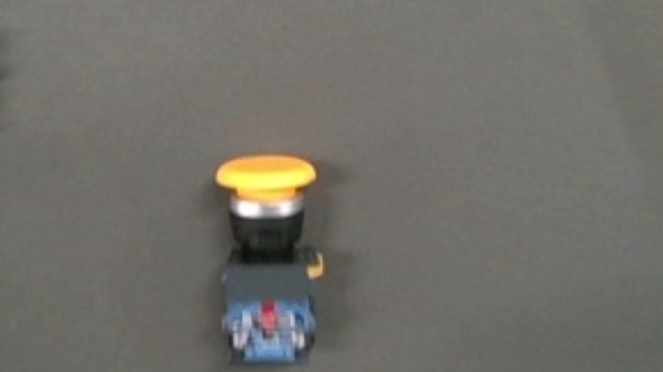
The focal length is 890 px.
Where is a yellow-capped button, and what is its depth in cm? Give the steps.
Pixel: (259, 174)
Edges: (216, 178), (314, 178)
Apparent span = 314 - 216 = 98 px
Actual span ≈ 3.8 cm
Depth = focal length × actual span / apparent span = 890 × 3.8 / 98 = 34.5 cm
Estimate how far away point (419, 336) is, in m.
0.376
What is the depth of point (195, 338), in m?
0.383
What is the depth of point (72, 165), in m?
0.375
